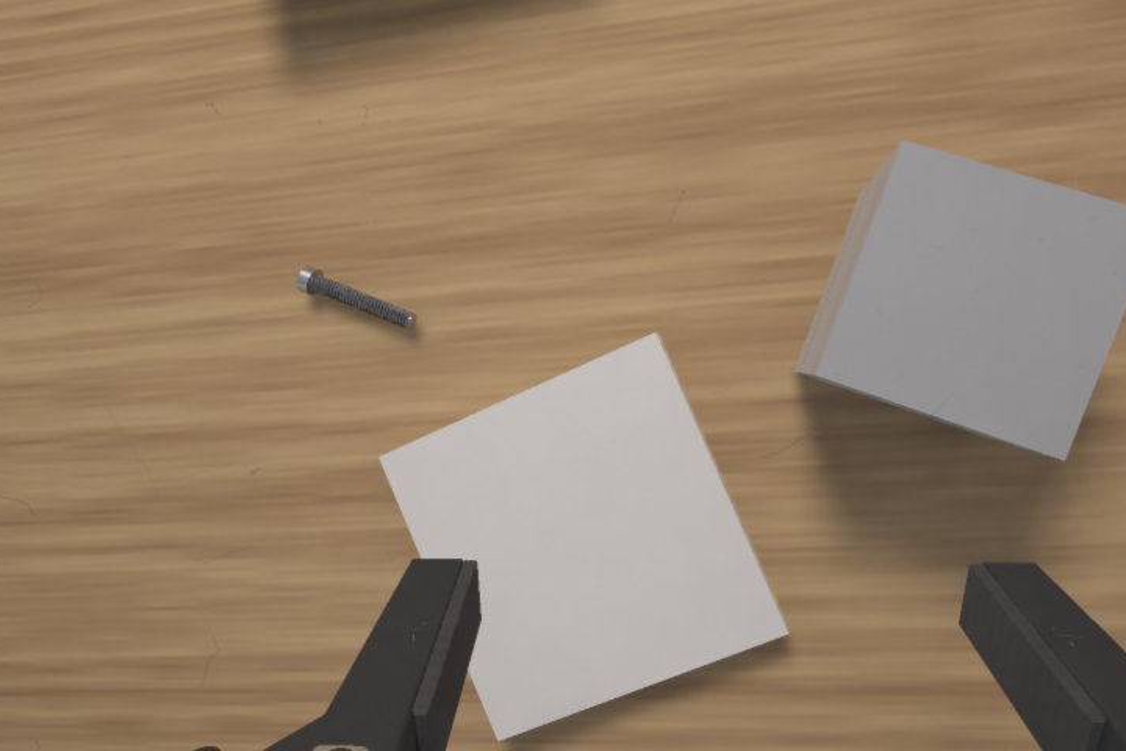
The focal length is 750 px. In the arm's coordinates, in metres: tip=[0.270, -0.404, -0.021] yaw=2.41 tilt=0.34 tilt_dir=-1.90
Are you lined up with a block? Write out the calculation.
Block: at (978, 296)
Spot straight below the gripper: (721, 516)
Offset right in the image ≈ 0.048 m
Offset up in the image ≈ 0.051 m
Image right, in the arm's axes = (cos(yaw), sin(yaw)) = (cos(2.41), sin(2.41)) = (-0.744, 0.668)
Image up, in the arm's axes = (-sin(yaw), cos(yaw)) = (-0.668, -0.744)
Move = offset right × image right + offset up × image up = 0.048 × (-0.744, 0.668) + 0.051 × (-0.668, -0.744) = (-0.070, -0.006) m
Target = tip + move = (0.270, -0.404) + (-0.070, -0.006) = (0.200, -0.410) m
Length of the move = √((-0.070)² + (-0.006)²) = 0.070 m
Lined up (within 0.02 m)? 0.070 ≥ 0.02, so no
